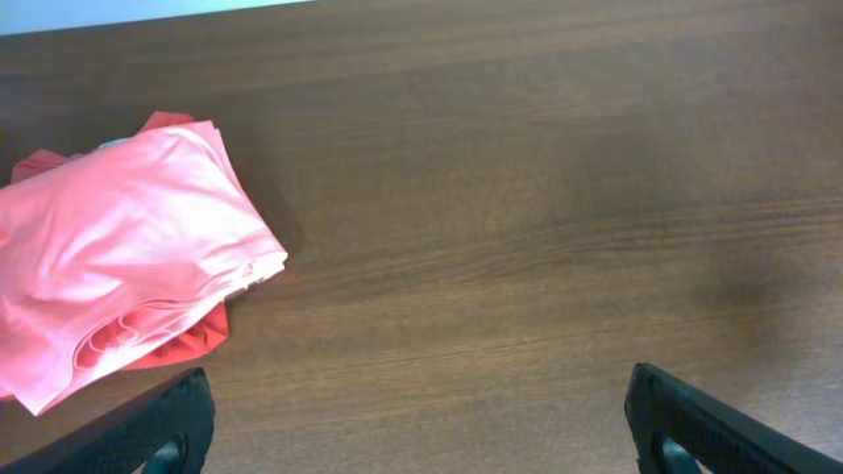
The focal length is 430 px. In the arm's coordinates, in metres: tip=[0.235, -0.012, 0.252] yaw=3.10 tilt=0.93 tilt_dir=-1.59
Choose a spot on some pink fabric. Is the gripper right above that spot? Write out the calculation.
Pink fabric: at (136, 236)
Where the gripper would land: (430, 436)
Error right in the image ≈ -0.226 m
Error up in the image ≈ 0.136 m
Image right, in the arm's axes = (cos(yaw), sin(yaw)) = (cos(3.10), sin(3.10)) = (-0.999, 0.042)
Image up, in the arm's axes = (-sin(yaw), cos(yaw)) = (-0.042, -0.999)
Move = error right · image right + error up · image up = -0.226 · (-0.999, 0.042) + 0.136 · (-0.042, -0.999) = (0.220, -0.145) m
Target = tip + move = (0.235, -0.012) + (0.220, -0.145) = (0.455, -0.157) m
Length of the move = √(0.220² + (-0.145)²) = 0.263 m
Lined up (within 0.02 m)? 0.263 ≥ 0.02, so no
